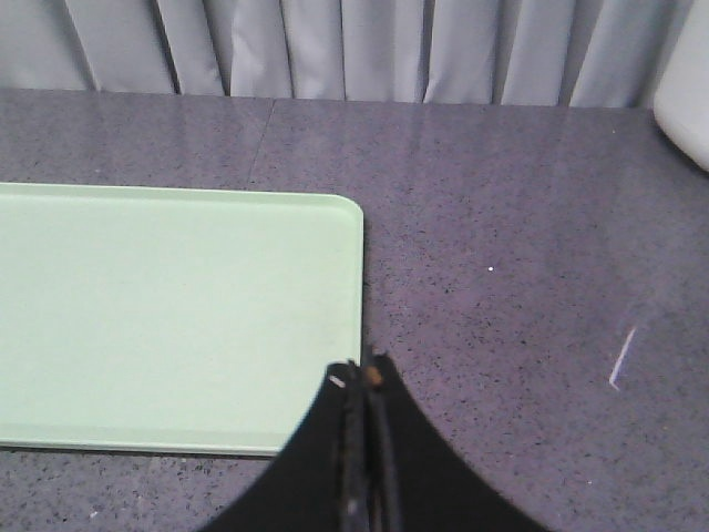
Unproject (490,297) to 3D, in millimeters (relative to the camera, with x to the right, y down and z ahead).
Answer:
(109, 35, 426)

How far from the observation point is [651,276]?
0.448m

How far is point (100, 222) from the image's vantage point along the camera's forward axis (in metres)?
0.487

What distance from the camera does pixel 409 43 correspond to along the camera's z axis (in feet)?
2.158

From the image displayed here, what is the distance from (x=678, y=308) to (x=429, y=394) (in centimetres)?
21.5

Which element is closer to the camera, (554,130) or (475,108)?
(554,130)

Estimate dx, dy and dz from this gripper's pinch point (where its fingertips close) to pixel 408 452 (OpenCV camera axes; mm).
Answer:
(5, -4, -38)

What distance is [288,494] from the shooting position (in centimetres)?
6.8

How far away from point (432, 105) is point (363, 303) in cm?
37.2

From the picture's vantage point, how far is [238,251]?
1.514 feet

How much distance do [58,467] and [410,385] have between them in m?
0.214

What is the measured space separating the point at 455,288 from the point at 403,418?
0.354 m

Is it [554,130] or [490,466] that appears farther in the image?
[554,130]

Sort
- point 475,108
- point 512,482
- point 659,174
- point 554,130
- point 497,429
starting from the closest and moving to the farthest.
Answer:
point 512,482 → point 497,429 → point 659,174 → point 554,130 → point 475,108

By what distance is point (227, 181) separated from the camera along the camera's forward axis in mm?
552

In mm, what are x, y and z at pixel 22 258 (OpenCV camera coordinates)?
(-266, 5, 446)

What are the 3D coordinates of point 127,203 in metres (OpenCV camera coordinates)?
(-0.208, -0.046, 0.511)

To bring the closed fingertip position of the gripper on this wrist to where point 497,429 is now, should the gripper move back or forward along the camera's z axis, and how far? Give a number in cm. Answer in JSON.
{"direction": "forward", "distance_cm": 22.0}

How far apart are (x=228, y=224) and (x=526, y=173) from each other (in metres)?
0.311

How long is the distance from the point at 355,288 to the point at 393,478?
353mm

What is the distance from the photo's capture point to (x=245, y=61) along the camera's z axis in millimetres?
687

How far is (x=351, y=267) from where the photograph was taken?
1.469 ft

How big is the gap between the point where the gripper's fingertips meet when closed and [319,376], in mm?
251

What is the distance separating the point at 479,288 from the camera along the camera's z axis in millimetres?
434

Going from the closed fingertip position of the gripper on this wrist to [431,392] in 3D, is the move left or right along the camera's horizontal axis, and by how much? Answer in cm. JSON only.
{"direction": "right", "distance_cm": 4.9}

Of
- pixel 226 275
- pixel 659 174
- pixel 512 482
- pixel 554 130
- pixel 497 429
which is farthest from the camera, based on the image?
pixel 554 130

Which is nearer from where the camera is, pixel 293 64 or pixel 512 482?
pixel 512 482
